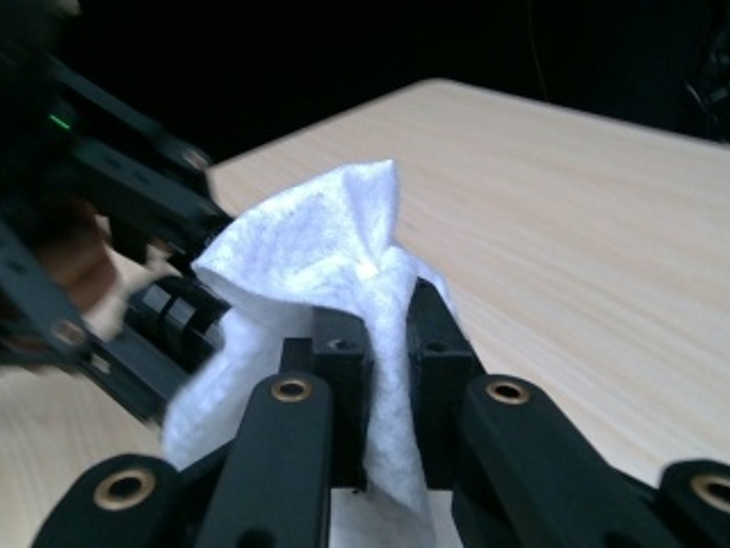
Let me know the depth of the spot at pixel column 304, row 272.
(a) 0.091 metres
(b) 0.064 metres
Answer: a
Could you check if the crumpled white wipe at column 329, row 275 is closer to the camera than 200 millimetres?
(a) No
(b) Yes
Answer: b
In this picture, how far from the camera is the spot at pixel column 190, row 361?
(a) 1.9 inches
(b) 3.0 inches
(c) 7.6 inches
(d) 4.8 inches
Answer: d
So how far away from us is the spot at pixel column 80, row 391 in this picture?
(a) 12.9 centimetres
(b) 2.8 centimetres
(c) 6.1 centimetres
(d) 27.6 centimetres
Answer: d
